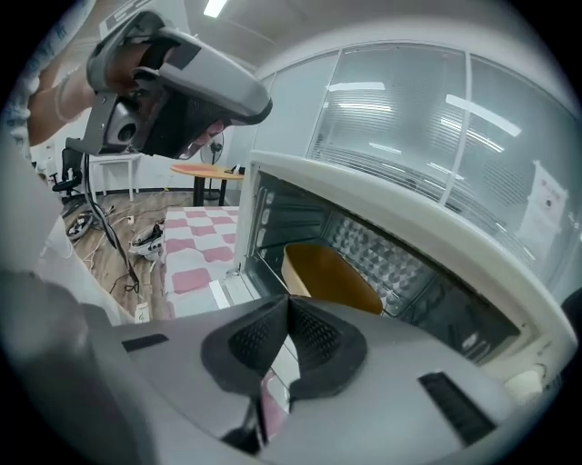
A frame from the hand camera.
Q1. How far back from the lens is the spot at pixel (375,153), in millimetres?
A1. That's 743 millimetres.

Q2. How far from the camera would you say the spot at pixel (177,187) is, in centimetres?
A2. 231.5 centimetres.

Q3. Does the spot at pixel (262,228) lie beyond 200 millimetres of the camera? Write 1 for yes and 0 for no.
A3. 1

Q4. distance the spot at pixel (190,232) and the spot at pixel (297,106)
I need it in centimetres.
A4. The distance is about 151.9 centimetres.

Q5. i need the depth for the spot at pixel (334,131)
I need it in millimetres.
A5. Its depth is about 917 millimetres.

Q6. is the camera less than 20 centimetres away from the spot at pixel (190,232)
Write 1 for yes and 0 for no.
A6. 0

